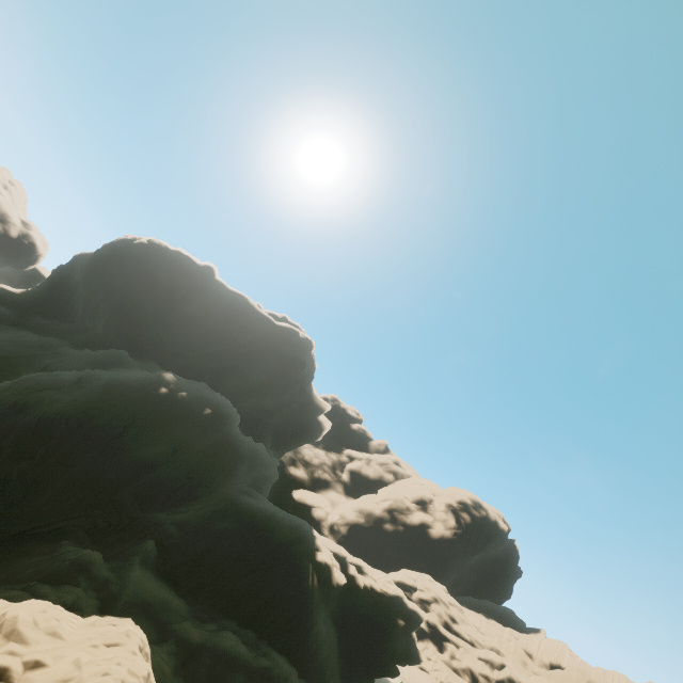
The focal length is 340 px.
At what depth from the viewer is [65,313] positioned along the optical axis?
1971 inches

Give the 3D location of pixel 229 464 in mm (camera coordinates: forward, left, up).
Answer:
(32594, 10644, -11764)

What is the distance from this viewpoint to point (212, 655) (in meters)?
22.1

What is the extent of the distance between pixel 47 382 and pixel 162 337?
20734 mm

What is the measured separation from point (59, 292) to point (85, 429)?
36.7 metres

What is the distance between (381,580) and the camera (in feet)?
128

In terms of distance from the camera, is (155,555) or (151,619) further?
(155,555)

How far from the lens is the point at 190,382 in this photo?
120 feet

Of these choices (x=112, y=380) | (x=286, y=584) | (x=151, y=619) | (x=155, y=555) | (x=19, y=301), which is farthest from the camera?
(x=19, y=301)

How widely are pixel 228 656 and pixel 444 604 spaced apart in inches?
1992

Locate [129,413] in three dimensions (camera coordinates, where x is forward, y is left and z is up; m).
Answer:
(27.75, 17.21, -5.85)

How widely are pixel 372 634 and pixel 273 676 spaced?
16395mm

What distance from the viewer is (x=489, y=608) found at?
70.8 meters

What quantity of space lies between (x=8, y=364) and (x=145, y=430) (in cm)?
2111

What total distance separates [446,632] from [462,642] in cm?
256

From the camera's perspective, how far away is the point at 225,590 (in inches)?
1123

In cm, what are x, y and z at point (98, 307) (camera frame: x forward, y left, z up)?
(4812, 3421, 474)

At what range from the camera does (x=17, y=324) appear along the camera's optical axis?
45750 mm

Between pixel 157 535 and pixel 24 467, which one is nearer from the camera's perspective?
pixel 24 467

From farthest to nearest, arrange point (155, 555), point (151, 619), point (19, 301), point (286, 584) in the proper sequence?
point (19, 301)
point (286, 584)
point (155, 555)
point (151, 619)

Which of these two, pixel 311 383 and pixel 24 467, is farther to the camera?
pixel 311 383

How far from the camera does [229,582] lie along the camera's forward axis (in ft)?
95.0

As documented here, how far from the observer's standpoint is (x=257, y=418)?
55.1 metres
